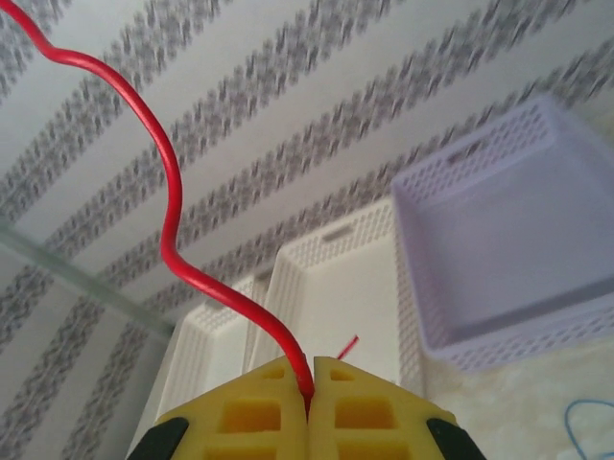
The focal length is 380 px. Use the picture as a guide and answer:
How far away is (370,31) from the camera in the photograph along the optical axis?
50.0 cm

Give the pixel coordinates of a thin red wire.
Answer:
(173, 192)

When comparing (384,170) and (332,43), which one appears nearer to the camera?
(332,43)

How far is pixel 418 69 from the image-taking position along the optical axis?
1.733ft

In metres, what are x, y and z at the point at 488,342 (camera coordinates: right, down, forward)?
(0.177, 0.106, 0.365)

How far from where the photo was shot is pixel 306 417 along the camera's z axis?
0.065 metres

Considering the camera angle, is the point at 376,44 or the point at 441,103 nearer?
the point at 376,44

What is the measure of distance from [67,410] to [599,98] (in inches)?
43.99

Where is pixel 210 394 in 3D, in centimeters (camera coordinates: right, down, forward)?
(-1.9, 3.1, 7.3)

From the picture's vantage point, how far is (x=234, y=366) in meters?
0.729

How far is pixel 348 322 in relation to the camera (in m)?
0.609

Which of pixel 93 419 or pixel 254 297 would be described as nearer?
pixel 254 297

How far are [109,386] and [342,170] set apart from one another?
740mm

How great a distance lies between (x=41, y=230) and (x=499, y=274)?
90.9 cm

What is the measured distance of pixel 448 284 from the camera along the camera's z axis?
0.532 metres

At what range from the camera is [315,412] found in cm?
6.6

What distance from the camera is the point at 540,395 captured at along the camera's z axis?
1.246ft

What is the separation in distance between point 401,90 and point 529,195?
0.237 metres
